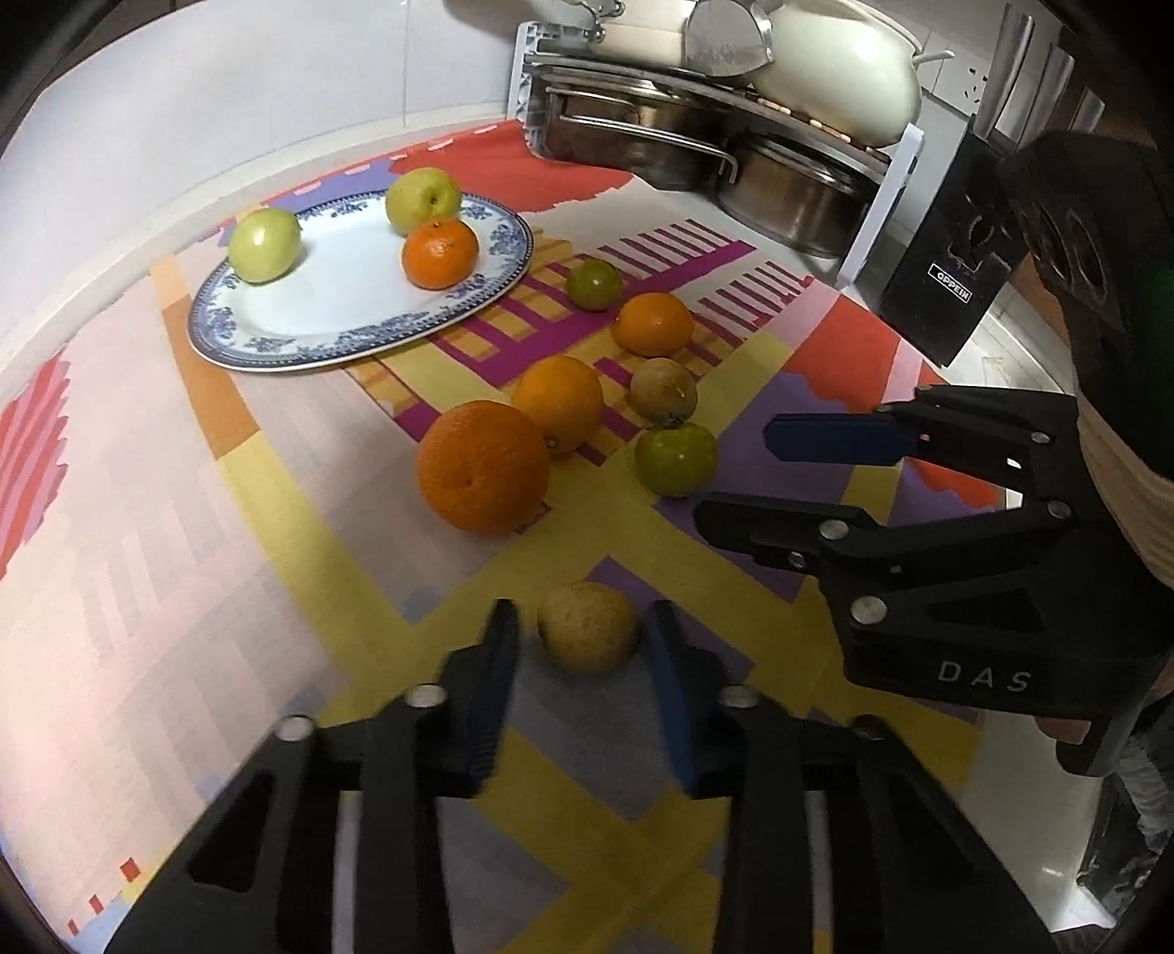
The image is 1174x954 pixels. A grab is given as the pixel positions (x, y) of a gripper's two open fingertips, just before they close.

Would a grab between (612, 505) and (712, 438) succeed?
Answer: Yes

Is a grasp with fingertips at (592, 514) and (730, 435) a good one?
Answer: Yes

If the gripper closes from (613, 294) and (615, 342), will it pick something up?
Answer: No

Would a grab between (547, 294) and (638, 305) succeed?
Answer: Yes

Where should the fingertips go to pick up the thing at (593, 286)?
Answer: [[533, 311], [637, 281]]

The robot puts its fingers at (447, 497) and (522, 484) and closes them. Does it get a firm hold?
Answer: No

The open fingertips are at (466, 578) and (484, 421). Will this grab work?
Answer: Yes

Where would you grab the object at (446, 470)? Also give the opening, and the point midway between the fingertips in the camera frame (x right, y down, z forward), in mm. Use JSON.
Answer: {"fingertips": [[391, 498], [578, 484]], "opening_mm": 63, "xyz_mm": [-32, -2, 145]}

